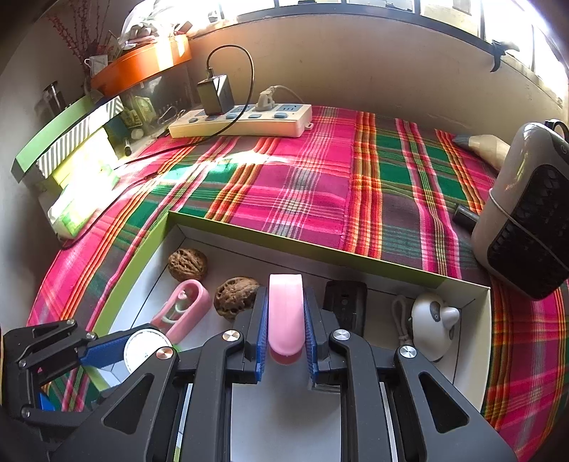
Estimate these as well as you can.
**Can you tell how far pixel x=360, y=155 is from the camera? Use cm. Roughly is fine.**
24 cm

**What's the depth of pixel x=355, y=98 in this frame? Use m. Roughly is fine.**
0.36 m

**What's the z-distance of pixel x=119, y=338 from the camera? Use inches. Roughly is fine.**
4 in

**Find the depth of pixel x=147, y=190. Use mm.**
248 mm

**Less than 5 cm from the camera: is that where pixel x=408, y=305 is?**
no

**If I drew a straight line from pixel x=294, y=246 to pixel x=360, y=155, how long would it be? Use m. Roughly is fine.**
0.17 m

